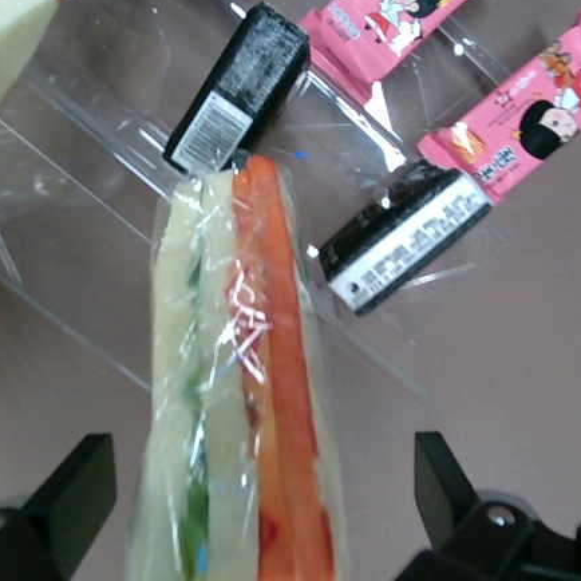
Were the photo printed and hung upside down on a wall, which of the sandwich or the black packets at (x=240, y=87) would be seen nearer the floor? The black packets
Counting pixel rows from the top of the image, which of the black packets at (x=240, y=87) or the sandwich has the higher row index? The sandwich
